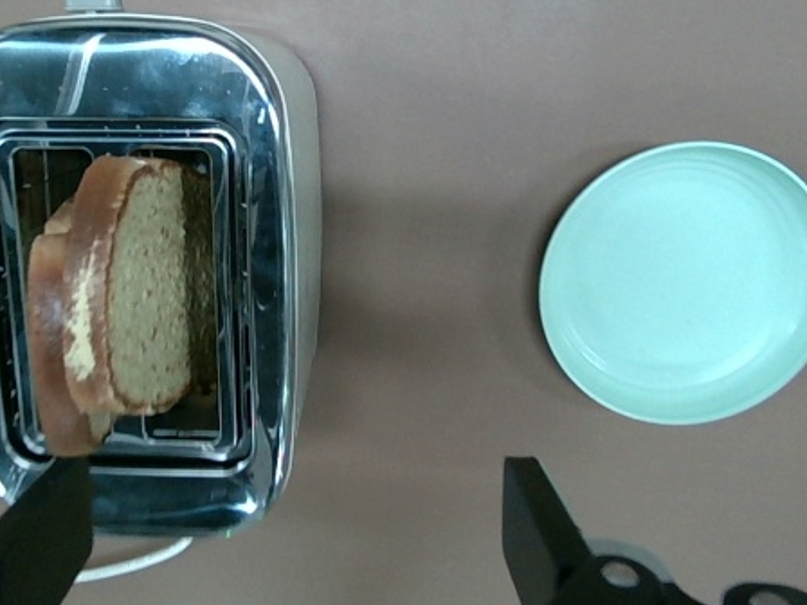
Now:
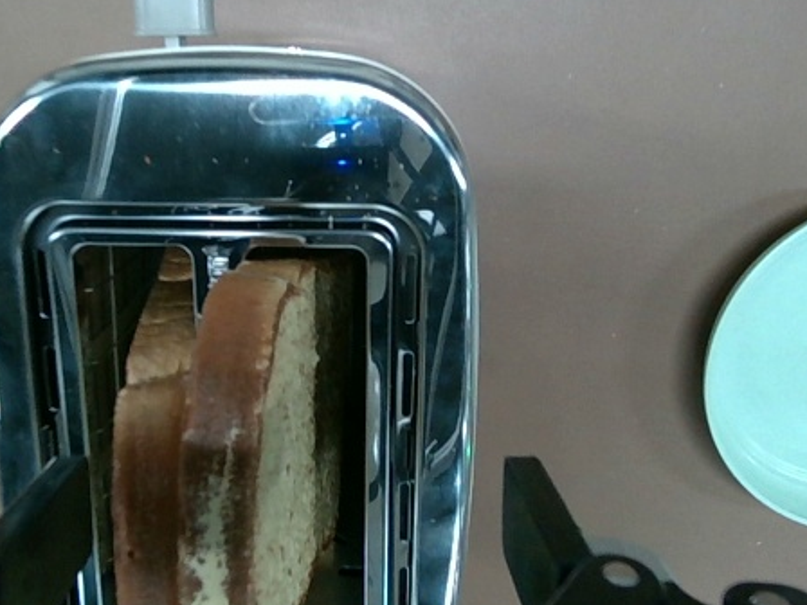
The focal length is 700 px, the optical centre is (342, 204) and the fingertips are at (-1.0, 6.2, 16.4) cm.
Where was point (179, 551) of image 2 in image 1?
[62, 319]
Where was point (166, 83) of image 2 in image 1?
[72, 37]
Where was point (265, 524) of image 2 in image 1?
[122, 311]
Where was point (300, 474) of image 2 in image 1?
[166, 308]
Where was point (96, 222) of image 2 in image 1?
[29, 133]
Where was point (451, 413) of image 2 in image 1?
[271, 267]
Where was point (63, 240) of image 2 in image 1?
[6, 145]
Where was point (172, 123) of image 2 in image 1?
[76, 63]
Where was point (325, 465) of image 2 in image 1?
[201, 322]
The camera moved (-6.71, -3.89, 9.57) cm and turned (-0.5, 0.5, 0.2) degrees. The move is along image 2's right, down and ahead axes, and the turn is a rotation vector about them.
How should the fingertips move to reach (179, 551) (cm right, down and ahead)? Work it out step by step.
In image 1: (62, 319)
Lens distortion: small
Corrected for the turn = (62, 319) rotated by (0.5, -0.5, -0.2) degrees = (56, 314)
Parallax in y = 314 - 551 = -237 px
Pixels from centre = 314 - 204 = 110 px
Depth = (focal length · move down - pixels from centre · move ahead) / parallax = (700 · (-3.89) - 110 · 9.57) / (-237) = (-2723 - 1052.7) / (-237) = -3775.7 / (-237) = 15.9 cm
Right of the camera ≈ -3.8 cm
Down from the camera ≈ 8.0 cm
Offset = (right, down, depth) - fingertips = (-3.8, 8.0, 15.9) - (-1.0, 6.2, 16.4) = (-2.8, 1.8, -0.5) cm
Between the fingers? maybe
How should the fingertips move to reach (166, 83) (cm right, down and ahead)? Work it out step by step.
In image 1: (72, 37)
Lens distortion: small
Corrected for the turn = (72, 37) rotated by (0.5, -0.5, -0.2) degrees = (64, 31)
Parallax in x = 64 - 166 = -102 px
Pixels from centre = 64 - 342 = -278 px
Depth = (focal length · move right - pixels from centre · move ahead) / parallax = (700 · (-6.71) - (-278) · 9.57) / (-102) = (-4697 - (-2660.46)) / (-102) = -2036.54 / (-102) = 20.0 cm
Right of the camera = (x - centre x) · depth / focal length = (166 - 342) · 20.0 / 700 = -5.0 cm
Down from the camera = (y - centre y) · depth / focal length = (83 - 204) · 20.0 / 700 = -3.5 cm
Offset = (right, down, depth) - fingertips = (-5.0, -3.5, 20.0) - (-1.0, 6.2, 16.4) = (-4.0, -9.7, 3.6) cm
Between the fingers? no
